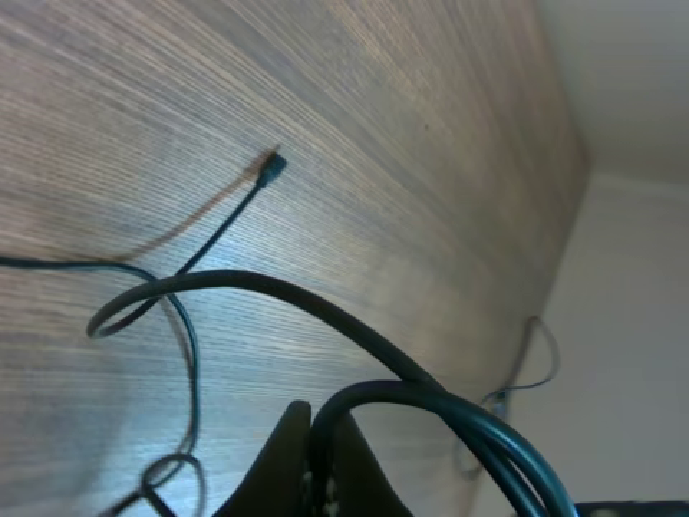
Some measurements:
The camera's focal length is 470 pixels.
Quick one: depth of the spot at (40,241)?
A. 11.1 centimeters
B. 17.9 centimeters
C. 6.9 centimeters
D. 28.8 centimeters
B
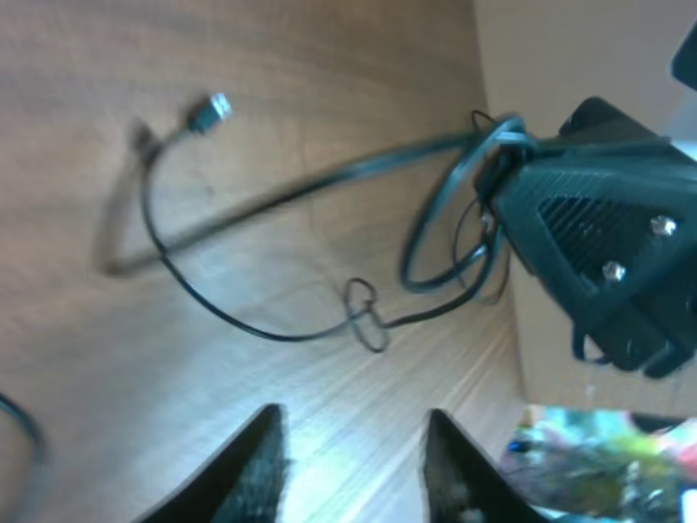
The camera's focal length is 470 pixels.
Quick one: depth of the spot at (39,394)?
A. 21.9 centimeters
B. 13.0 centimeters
A
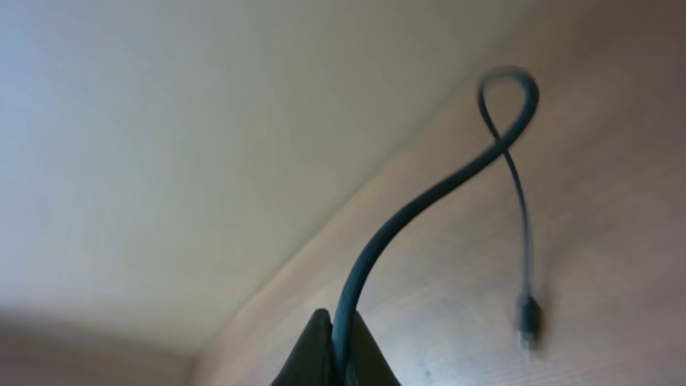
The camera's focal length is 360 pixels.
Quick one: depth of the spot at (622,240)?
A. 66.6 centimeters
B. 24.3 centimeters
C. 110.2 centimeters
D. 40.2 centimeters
B
